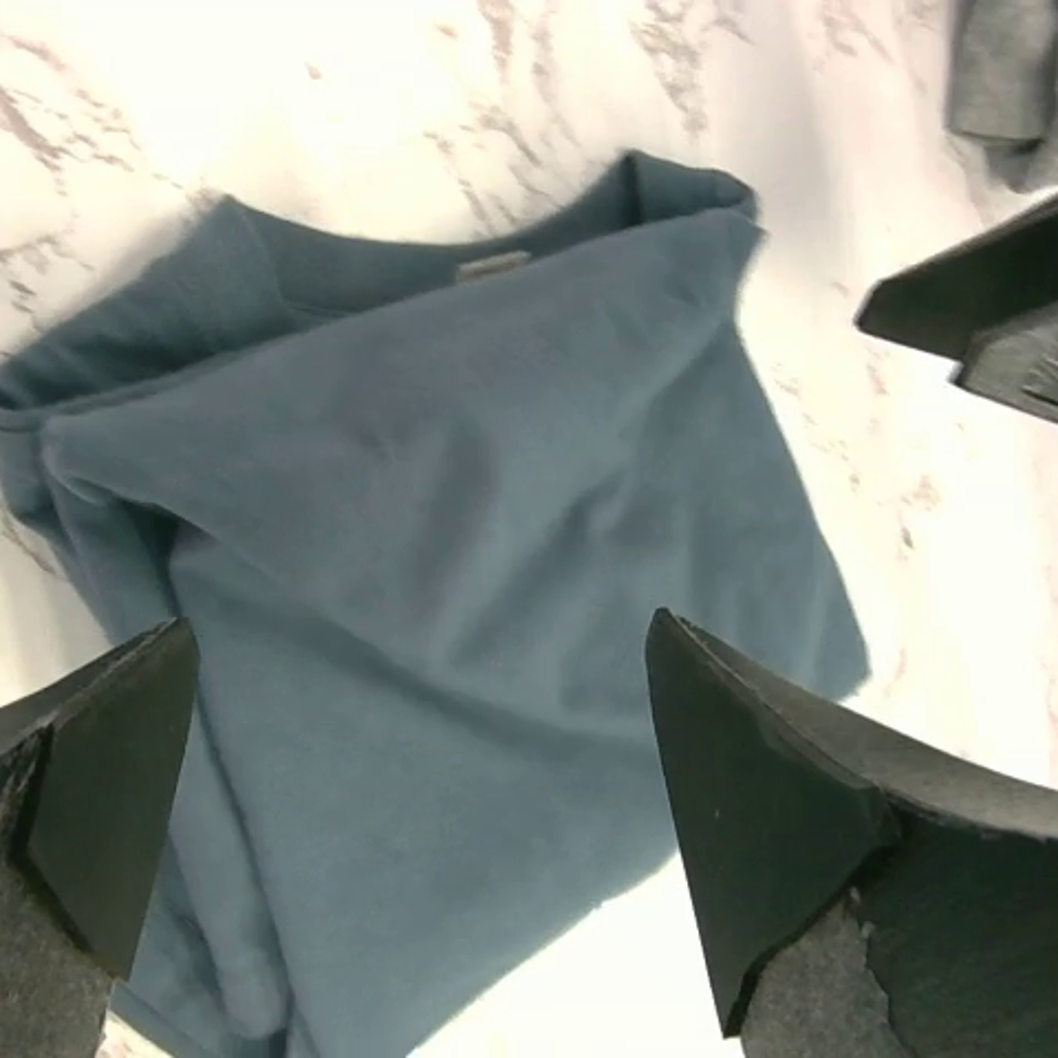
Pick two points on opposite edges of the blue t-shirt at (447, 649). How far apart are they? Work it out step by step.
Actual size ≈ 21.5 cm
Opposite edges: (350, 239), (522, 959)
Apparent size = sqrt((522 - 350)^2 + (959 - 239)^2) = 740 px
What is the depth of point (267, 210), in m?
0.227
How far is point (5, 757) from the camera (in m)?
0.088
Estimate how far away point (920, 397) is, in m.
0.416
